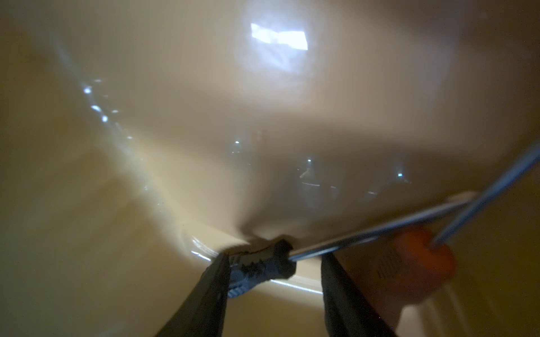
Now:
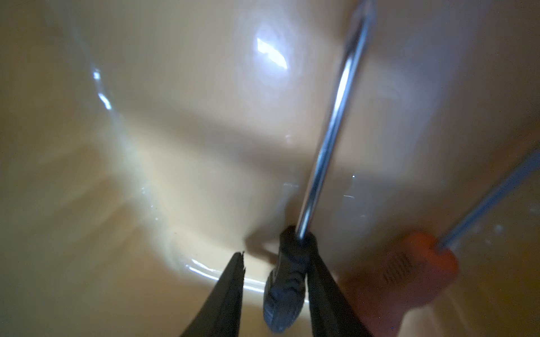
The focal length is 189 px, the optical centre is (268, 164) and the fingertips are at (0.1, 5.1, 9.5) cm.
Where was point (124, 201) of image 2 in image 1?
[132, 198]
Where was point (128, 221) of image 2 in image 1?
[138, 216]
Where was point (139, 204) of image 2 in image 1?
[147, 200]
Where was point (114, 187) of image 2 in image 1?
[122, 186]
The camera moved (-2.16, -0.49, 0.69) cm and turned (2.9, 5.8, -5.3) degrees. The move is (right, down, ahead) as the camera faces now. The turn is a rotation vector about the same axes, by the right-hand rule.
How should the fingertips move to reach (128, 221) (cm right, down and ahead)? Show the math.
Same point in image 1: (138, 216)
Lens distortion: small
Corrected for the turn = (138, 216) rotated by (-2.9, -5.8, 5.3) degrees = (100, 217)
Parallax in x = 100 - 128 = -28 px
Pixels from centre = 100 - 268 = -168 px
Depth = (focal length × move right - pixels from centre × move ahead) / parallax = (189 × (-2.16) - (-168) × 0.69) / (-28) = (-408.24 - (-115.92)) / (-28) = -292.32 / (-28) = 10.4 cm
Right of the camera ≈ -7.7 cm
Down from the camera ≈ 2.9 cm
Offset = (right, down, depth) - fingertips = (-7.7, 2.9, 10.4) - (0.1, 5.1, 9.5) = (-7.8, -2.2, 0.9) cm
Between the fingers? no
